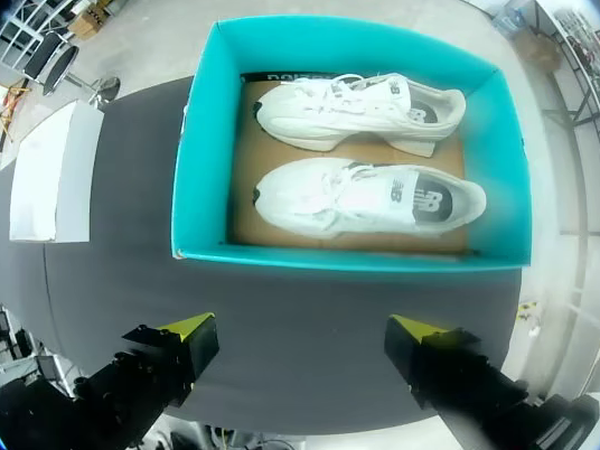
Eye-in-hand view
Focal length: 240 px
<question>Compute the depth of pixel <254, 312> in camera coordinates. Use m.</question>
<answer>roughly 0.344 m</answer>
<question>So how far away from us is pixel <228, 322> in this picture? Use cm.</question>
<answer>roughly 34.5 cm</answer>
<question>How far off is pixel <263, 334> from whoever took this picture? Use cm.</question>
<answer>roughly 34.3 cm</answer>
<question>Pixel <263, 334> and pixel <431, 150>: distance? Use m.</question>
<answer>roughly 0.395 m</answer>
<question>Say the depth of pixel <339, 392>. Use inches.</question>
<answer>roughly 13.3 in</answer>
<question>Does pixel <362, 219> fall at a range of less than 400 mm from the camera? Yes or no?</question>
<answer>yes</answer>
